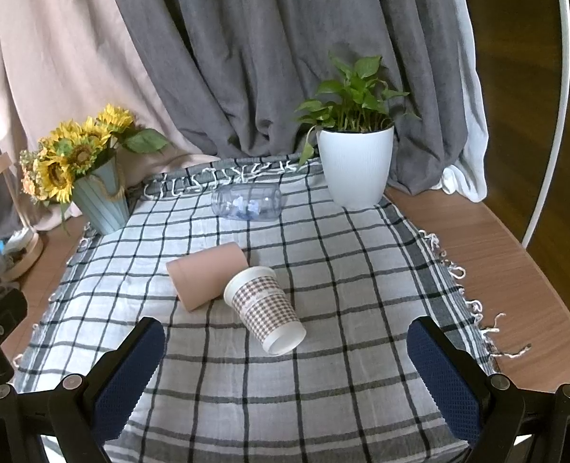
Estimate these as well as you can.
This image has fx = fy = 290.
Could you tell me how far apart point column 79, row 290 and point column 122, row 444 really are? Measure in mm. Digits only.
322
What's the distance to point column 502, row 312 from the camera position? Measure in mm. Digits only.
309
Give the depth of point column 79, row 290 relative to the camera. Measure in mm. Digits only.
447
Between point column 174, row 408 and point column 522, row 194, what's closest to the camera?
point column 174, row 408
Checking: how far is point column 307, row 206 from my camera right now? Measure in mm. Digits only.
565
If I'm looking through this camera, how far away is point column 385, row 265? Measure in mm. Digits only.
414
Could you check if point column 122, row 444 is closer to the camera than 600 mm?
Yes
